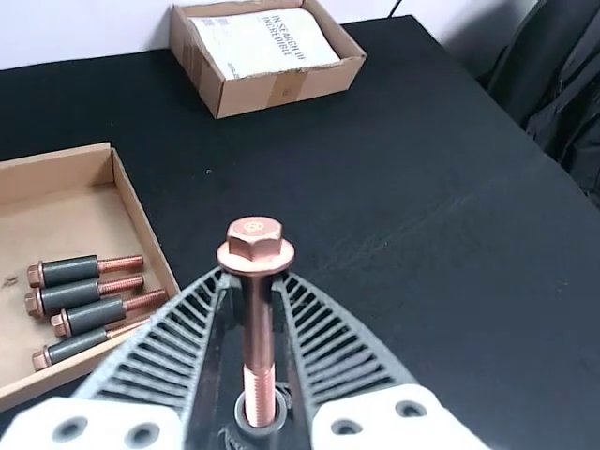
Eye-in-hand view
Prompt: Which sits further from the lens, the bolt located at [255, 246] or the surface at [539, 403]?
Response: surface at [539, 403]

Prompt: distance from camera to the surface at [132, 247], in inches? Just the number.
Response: 12.4

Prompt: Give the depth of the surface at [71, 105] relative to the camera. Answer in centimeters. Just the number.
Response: 35.7

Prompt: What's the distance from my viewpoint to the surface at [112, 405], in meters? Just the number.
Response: 0.073

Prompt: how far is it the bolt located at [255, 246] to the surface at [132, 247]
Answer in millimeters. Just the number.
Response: 224

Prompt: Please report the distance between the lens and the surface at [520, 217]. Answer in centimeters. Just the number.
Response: 46.9

